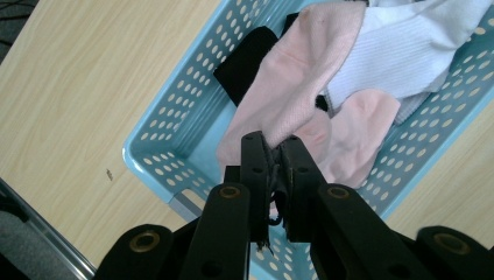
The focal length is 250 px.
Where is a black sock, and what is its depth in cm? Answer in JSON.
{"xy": [244, 62], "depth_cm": 25.4}
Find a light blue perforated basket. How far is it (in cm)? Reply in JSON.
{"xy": [169, 137], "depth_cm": 28.5}
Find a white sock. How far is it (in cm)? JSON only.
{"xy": [401, 47], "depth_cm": 22.6}
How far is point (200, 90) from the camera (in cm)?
27.3
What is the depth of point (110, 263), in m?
0.051
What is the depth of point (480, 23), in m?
0.214
